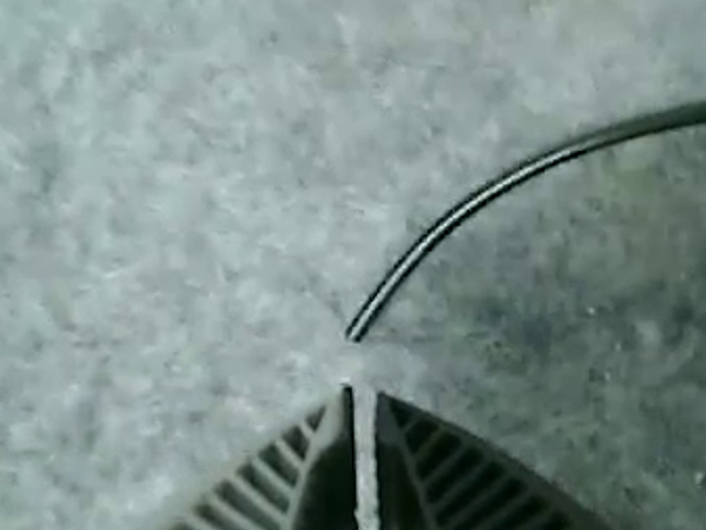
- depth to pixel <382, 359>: 16.0 cm.
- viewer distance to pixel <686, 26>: 14.8 cm.
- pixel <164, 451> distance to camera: 17.3 cm.
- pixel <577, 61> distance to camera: 15.4 cm.
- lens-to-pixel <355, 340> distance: 16.3 cm.
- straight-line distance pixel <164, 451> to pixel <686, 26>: 11.6 cm.
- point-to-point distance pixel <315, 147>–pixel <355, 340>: 3.6 cm.
